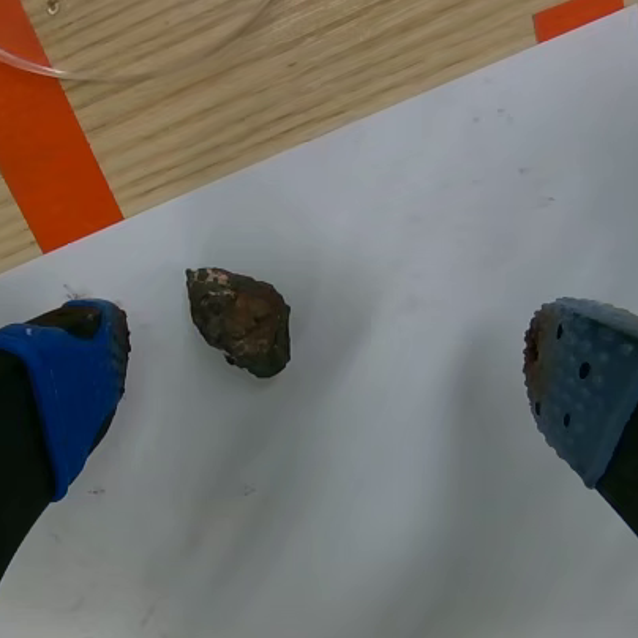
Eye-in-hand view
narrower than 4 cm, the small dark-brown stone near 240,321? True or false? true
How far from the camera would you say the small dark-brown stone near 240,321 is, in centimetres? 12.5
